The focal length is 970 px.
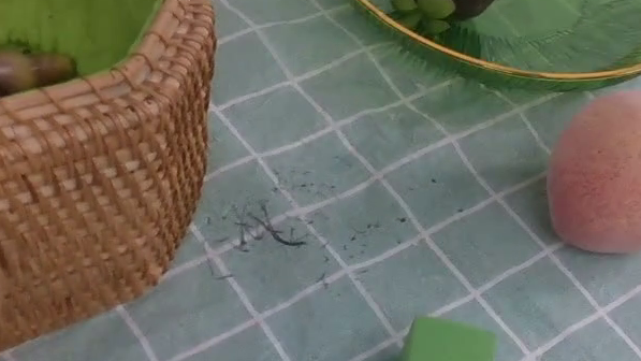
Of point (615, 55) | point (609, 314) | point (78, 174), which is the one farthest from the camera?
point (615, 55)

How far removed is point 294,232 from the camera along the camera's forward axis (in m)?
0.476

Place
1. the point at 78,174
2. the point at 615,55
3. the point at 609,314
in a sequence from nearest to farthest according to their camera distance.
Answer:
1. the point at 78,174
2. the point at 609,314
3. the point at 615,55

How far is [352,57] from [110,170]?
0.249m

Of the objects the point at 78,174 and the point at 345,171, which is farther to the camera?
the point at 345,171

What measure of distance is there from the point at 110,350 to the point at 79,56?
0.469ft

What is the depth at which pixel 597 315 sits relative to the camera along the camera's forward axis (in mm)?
468

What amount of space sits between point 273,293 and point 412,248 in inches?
3.01

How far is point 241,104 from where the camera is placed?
1.747 ft

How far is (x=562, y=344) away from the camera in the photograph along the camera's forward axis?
454mm

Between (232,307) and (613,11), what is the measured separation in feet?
1.108

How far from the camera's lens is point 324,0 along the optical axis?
23.74 inches

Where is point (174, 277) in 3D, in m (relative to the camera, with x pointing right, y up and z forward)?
(-0.067, -0.045, 0.449)

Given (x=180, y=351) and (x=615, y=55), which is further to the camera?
(x=615, y=55)

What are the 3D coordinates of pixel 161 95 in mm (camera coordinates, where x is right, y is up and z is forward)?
(-57, 31, 354)

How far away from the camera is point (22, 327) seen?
0.400 m

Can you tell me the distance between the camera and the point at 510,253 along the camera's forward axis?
48.8cm

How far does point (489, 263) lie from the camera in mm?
480

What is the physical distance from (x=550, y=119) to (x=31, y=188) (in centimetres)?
32.3

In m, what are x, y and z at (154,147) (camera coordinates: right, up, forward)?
(-0.061, 0.012, 0.360)

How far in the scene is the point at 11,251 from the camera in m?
0.357

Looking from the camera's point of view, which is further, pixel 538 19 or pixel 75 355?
pixel 538 19

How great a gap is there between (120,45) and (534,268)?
0.226 meters
